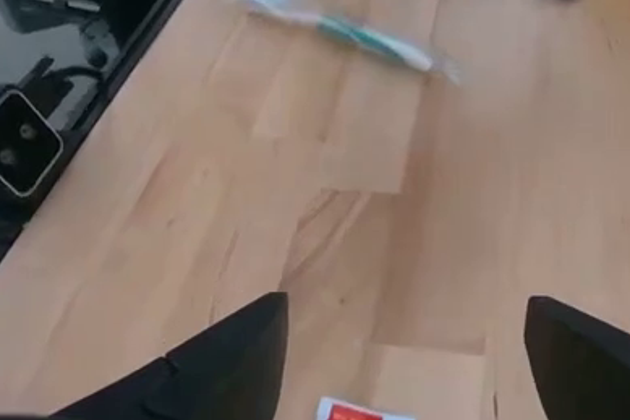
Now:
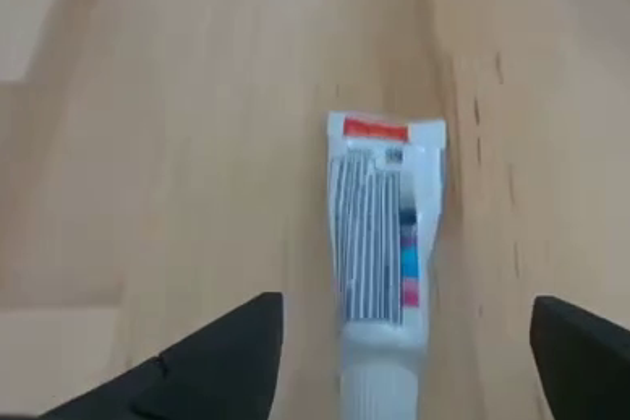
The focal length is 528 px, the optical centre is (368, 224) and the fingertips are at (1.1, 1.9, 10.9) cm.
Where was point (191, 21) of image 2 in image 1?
[506, 161]
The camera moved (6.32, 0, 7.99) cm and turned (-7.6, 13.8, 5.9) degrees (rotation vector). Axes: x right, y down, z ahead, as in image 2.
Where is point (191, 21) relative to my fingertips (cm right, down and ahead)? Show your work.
Match in image 1: (506, 161)
Lens distortion: small
With the camera's turn undone = (506, 161) rotated by (7.6, -13.8, -5.9) degrees = (367, 84)
Shift in x = 367 - 191 = 176 px
Pixels from centre = 367 - 368 = -1 px
Depth = (focal length · move right - pixels from centre · move ahead) / shift = (528 · 6.32 - (-1) · 7.99) / 176 = (3336.96 - (-7.99)) / 176 = 3344.95 / 176 = 19.0 cm
Right of the camera = (x - centre x) · depth / focal length = (191 - 368) · 19.0 / 528 = -6.4 cm
Down from the camera = (y - centre y) · depth / focal length = (21 - 224) · 19.0 / 528 = -7.3 cm
Offset = (right, down, depth) - fingertips = (-6.4, -7.3, 19.0) - (1.1, 1.9, 10.9) = (-7.5, -9.2, 8.1) cm
Would the fingertips close on that exact spot? no
